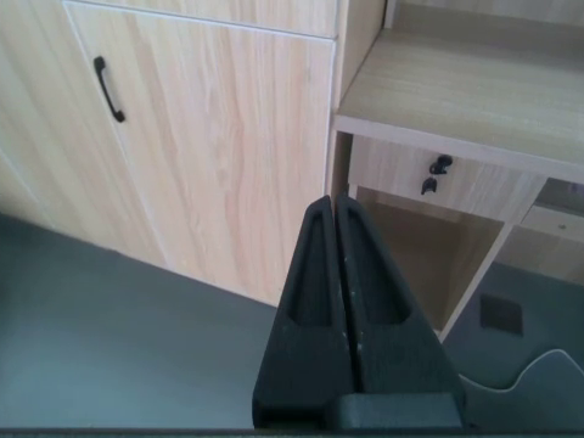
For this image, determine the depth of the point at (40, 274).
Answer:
48.5 inches
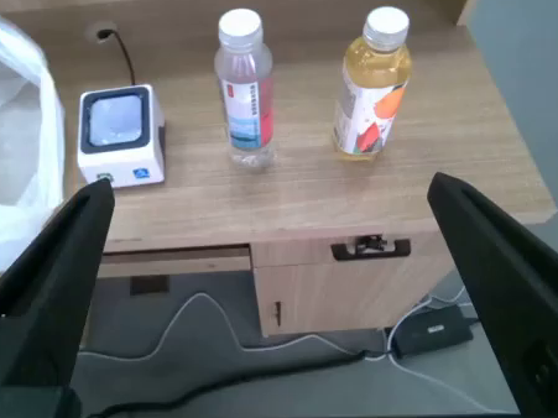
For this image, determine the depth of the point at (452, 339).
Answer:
46.1 inches
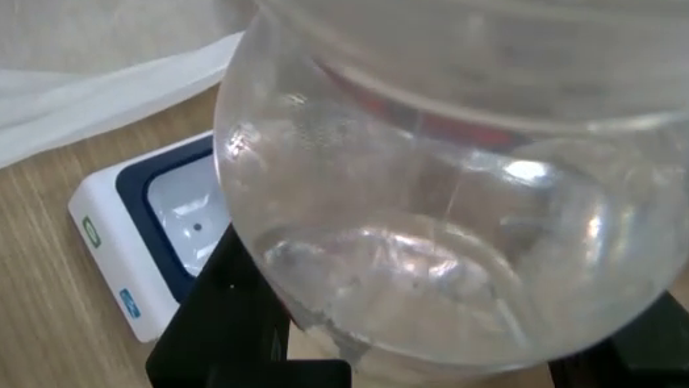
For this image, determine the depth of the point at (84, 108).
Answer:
8.8 inches
